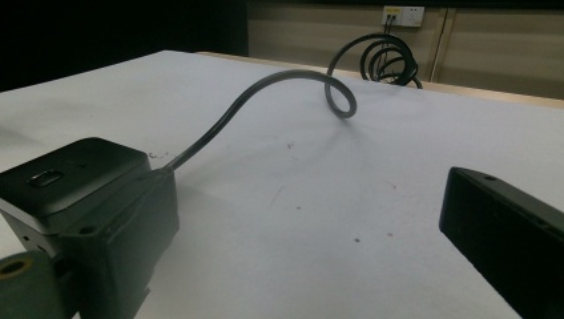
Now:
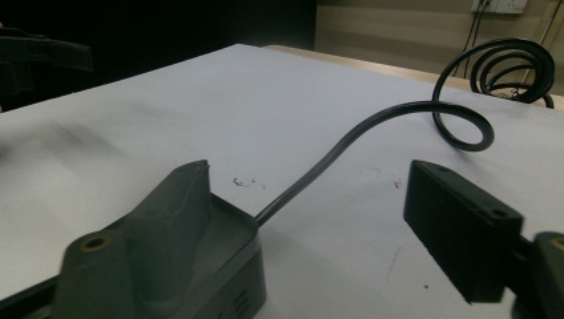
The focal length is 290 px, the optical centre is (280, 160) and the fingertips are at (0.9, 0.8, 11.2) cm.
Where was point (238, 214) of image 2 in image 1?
[130, 151]
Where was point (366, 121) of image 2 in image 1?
[253, 86]
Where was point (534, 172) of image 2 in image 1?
[394, 129]
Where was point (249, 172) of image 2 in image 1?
[163, 147]
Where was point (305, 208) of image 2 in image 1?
[209, 167]
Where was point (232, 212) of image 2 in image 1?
[126, 150]
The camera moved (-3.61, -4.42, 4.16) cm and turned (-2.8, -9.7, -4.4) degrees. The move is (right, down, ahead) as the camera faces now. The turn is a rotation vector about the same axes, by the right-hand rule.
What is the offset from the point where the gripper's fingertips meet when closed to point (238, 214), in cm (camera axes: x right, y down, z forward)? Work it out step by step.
In image 1: (130, 151)
Lens distortion: small
Without the rotation = (130, 151) rotated by (2.8, 9.7, 4.4) degrees = (189, 129)
Parallax in y = 129 − 214 = -85 px
Pixels from centre = 129 − 160 = -31 px
Depth = (focal length × move down − pixels from centre × move ahead) / parallax = (290 × (-4.42) − (-31) × 4.16) / (-85) = (-1281.8 − (-128.96)) / (-85) = -1152.84 / (-85) = 13.6 cm
Right of the camera = (x − centre x) × depth / focal length = (238 − 280) × 13.6 / 290 = -2.0 cm
Down from the camera = (y − centre y) × depth / focal length = (214 − 160) × 13.6 / 290 = 2.5 cm
From the fingertips = (right, down, depth) − fingertips = (-2.0, 2.5, 13.6) − (0.9, 0.8, 11.2) = (-2.9, 1.7, 2.4) cm
Between the fingers? no
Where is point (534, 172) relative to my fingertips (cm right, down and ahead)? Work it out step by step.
In image 1: (394, 129)
Lens distortion: small
Without the rotation = (394, 129) rotated by (2.8, 9.7, 4.4) degrees = (459, 123)
Parallax in x = 459 − 534 = -75 px
Pixels from centre = 459 − 280 = 179 px
Depth = (focal length × move right − pixels from centre × move ahead) / parallax = (290 × (-3.61) − 179 × 4.16) / (-75) = (-1046.9 − 744.64) / (-75) = -1791.54 / (-75) = 23.9 cm
Right of the camera ≈ 21.1 cm
Down from the camera ≈ 1.0 cm
From the fingertips = (right, down, depth) − fingertips = (21.1, 1.0, 23.9) − (0.9, 0.8, 11.2) = (20.2, 0.2, 12.7) cm
Between the fingers? no
